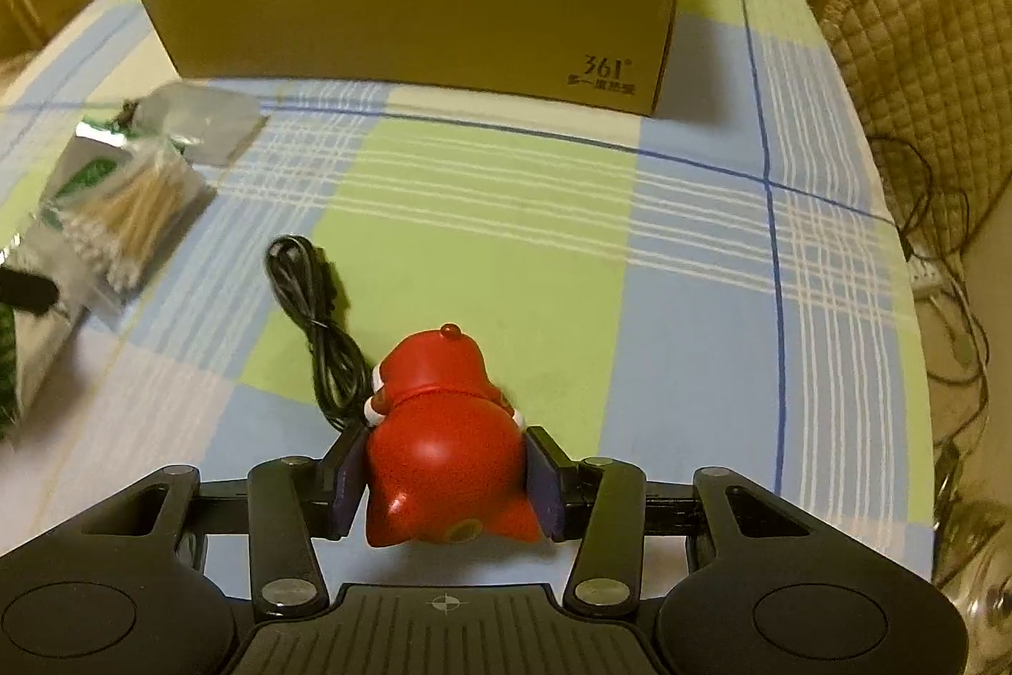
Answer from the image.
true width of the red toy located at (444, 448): 3.8 centimetres
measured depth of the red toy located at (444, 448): 11.9 centimetres
